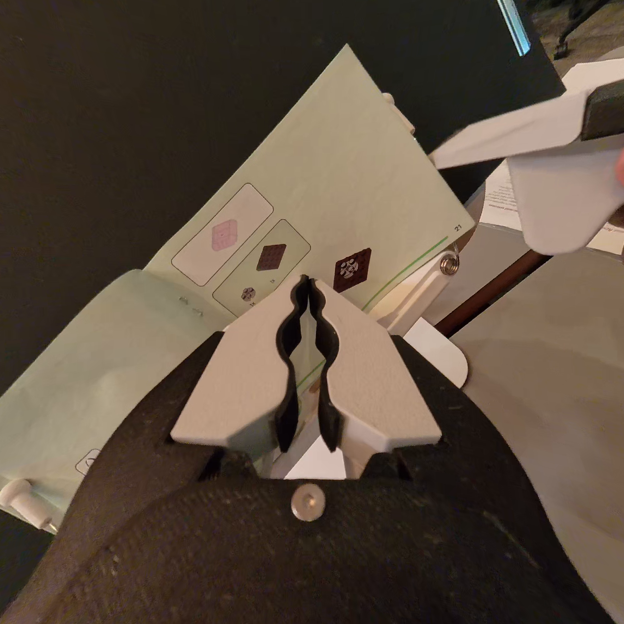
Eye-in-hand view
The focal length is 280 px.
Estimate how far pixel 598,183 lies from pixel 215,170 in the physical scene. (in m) approximately 0.153 m
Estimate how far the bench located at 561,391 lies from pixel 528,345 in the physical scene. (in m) approximately 0.042 m
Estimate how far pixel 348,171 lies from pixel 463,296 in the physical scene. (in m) approximately 0.219 m
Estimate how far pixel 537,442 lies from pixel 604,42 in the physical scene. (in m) approximately 2.189 m
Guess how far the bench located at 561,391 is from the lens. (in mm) approximately 214 mm
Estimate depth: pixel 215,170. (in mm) approximately 125 mm
